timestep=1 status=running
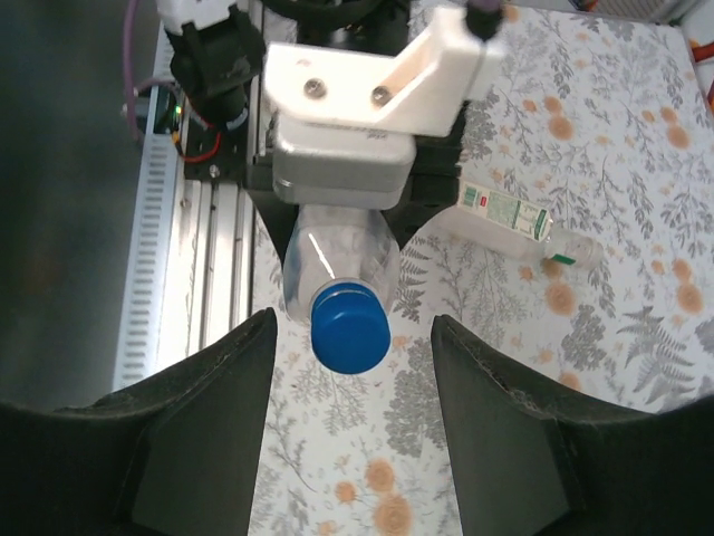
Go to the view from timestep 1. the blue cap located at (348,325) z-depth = 162 mm.
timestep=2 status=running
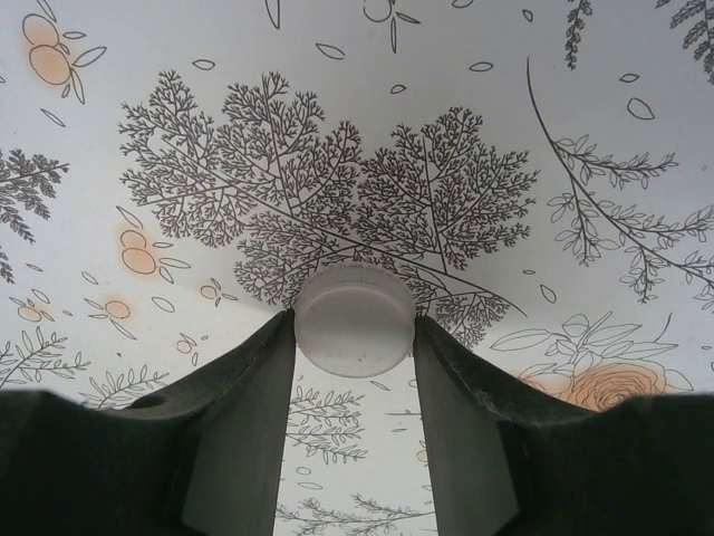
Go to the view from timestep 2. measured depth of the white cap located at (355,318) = 135 mm.
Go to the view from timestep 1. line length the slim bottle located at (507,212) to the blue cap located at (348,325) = 397 mm.
